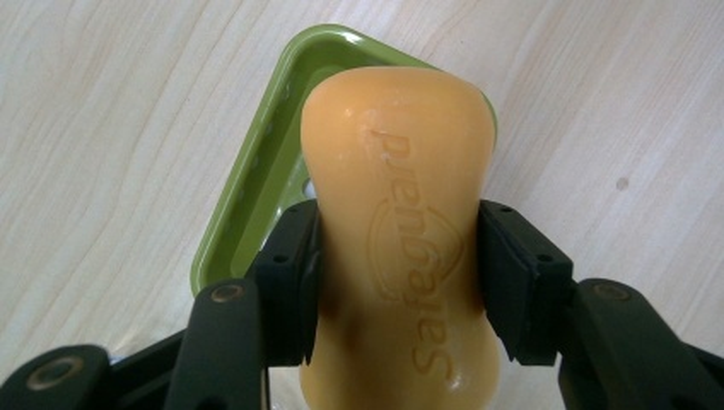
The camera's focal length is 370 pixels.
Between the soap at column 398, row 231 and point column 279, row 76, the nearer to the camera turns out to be the soap at column 398, row 231.
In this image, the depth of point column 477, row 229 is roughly 9.0 cm.
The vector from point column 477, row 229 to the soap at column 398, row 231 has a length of 2.3 cm.
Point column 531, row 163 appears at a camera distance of 18.3 cm.
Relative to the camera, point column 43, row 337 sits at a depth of 17.6 cm.
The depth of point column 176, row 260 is 17.7 cm.
